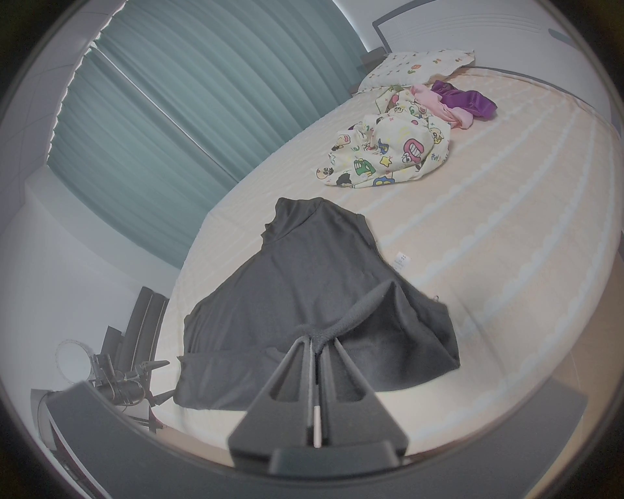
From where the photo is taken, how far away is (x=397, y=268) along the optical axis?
20.2 cm

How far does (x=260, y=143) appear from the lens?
131.6 centimetres

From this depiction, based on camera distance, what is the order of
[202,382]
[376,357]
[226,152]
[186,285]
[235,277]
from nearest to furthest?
[376,357] < [202,382] < [235,277] < [186,285] < [226,152]

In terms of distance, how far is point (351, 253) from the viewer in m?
0.249

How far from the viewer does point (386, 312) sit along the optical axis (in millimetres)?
160

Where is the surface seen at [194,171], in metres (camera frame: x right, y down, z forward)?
(-1.125, -0.756, 1.330)

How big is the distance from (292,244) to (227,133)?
1476 millimetres

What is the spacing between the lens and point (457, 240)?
0.171 meters

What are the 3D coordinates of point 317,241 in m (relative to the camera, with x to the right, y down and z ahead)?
(0.011, -0.014, 0.302)

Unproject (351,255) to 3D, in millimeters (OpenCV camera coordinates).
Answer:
(60, 9, 247)

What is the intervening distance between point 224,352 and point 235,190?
44.08 inches

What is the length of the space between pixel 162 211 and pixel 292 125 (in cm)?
167.3

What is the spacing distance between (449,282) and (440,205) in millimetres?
119

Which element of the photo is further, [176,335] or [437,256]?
[176,335]

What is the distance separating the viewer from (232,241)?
56.8cm

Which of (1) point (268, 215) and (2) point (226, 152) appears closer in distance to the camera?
(1) point (268, 215)

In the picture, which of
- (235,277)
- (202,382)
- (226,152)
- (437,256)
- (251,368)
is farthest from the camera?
(226,152)

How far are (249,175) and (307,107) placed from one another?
791mm

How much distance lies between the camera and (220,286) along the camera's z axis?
43.2 cm

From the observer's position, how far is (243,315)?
0.312 m

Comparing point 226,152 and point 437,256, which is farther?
point 226,152

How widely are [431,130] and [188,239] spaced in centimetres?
239.1

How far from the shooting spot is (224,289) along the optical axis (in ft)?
1.337
